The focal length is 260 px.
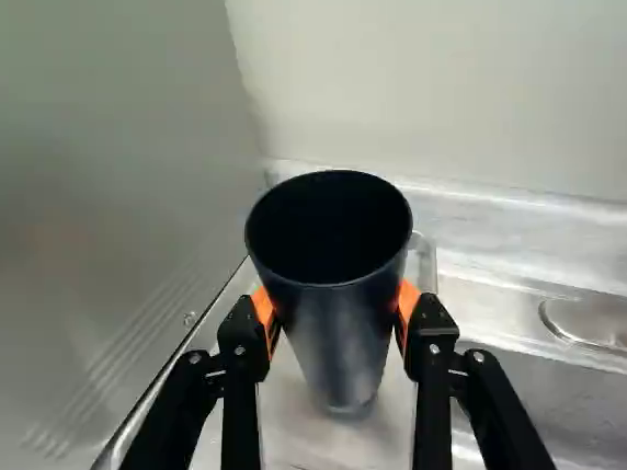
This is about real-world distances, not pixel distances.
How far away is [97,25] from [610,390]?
0.520 meters

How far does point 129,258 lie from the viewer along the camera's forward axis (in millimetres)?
197

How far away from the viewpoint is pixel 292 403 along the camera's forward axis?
244mm

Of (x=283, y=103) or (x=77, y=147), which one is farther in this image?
(x=283, y=103)

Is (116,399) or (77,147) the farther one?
(116,399)

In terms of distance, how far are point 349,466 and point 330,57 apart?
39.1cm

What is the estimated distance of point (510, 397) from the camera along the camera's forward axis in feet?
0.309

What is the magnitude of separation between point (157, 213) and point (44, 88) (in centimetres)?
9.5

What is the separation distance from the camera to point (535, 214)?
11.27 inches

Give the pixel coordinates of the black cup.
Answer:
(341, 335)

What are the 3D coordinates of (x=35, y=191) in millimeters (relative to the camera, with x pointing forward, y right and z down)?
(142, -142, -23)

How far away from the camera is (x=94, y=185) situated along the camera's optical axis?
6.60 inches

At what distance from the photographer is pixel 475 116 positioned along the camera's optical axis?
10.62 inches

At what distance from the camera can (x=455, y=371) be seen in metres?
0.112

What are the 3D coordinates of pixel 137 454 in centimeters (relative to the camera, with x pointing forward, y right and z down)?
(8.8, -5.7, 7.1)

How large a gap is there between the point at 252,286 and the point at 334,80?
267 millimetres

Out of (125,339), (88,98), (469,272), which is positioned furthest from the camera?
(469,272)

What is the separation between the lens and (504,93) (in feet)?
0.811
